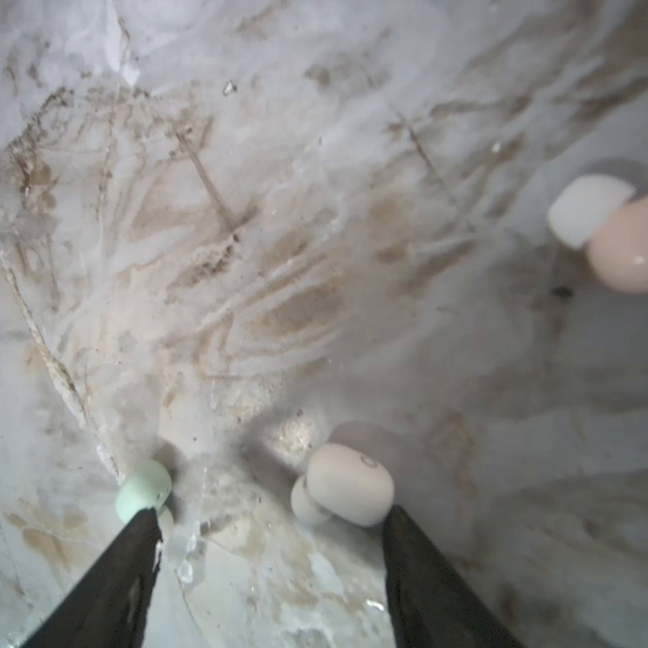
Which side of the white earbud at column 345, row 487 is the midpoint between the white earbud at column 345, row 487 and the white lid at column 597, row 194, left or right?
right
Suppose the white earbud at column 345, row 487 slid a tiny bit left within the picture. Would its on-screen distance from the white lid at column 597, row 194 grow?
yes
